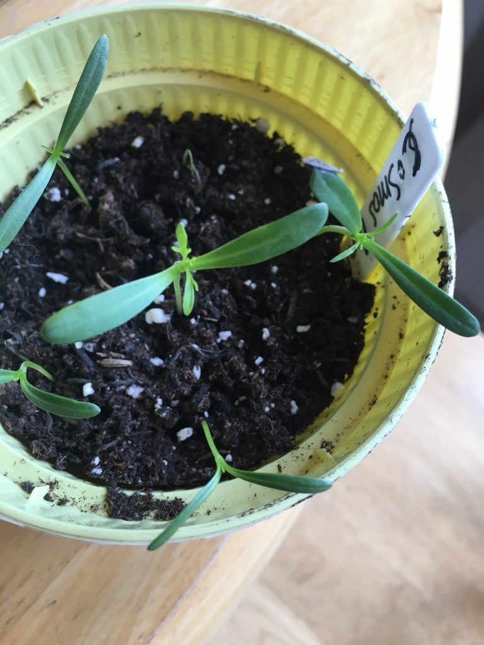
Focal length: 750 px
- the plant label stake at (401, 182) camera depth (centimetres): 18
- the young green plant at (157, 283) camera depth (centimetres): 16
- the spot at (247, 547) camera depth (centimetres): 21
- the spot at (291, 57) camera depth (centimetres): 21
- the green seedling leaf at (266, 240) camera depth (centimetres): 16
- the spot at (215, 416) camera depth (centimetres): 20
